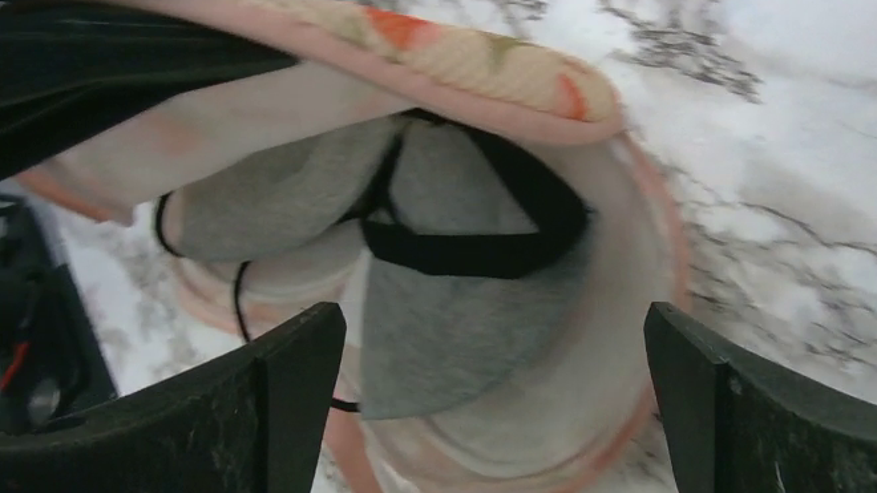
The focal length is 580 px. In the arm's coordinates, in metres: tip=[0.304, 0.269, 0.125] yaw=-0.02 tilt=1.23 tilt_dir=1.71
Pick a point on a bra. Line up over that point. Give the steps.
Bra: at (448, 319)
Going straight down, the gripper lands at: (598, 355)
Gap right in the picture ≈ -0.062 m
Gap up in the picture ≈ 0.018 m
Picture right, in the arm's axes = (cos(yaw), sin(yaw)) = (cos(-0.02), sin(-0.02)) = (1.000, -0.020)
Picture up, in the arm's axes = (-sin(yaw), cos(yaw)) = (0.020, 1.000)
Move = gap right · picture right + gap up · picture up = -0.062 · (1.000, -0.020) + 0.018 · (0.020, 1.000) = (-0.062, 0.019) m
Goal = tip + move = (0.304, 0.269) + (-0.062, 0.019) = (0.242, 0.288) m
Length of the move = √((-0.062)² + 0.019²) = 0.065 m
Lined up already (within 0.02 m)? 0.065 ≥ 0.02, so no
